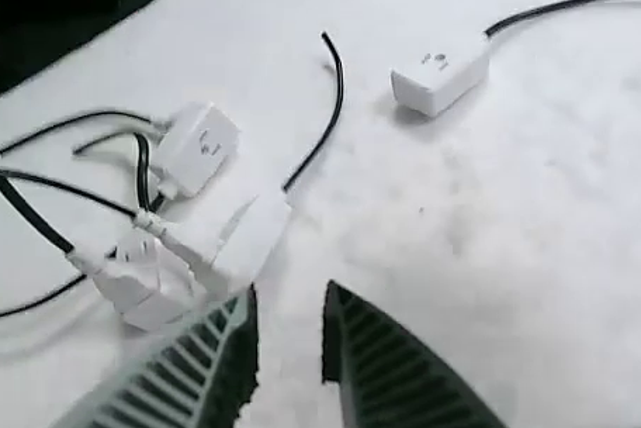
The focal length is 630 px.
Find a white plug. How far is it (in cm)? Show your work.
Location: (430, 82)
Opposite edges: (398, 101), (487, 52)
Size in the image = sqrt((487 - 398)^2 + (101 - 52)^2) = 102 px
True size: about 5.1 cm
Depth = focal length * true size / size in the image = 630 * 5.1 / 102 = 31.5 cm
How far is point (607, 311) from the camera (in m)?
0.242
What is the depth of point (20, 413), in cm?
29.2
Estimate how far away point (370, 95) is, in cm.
35.5
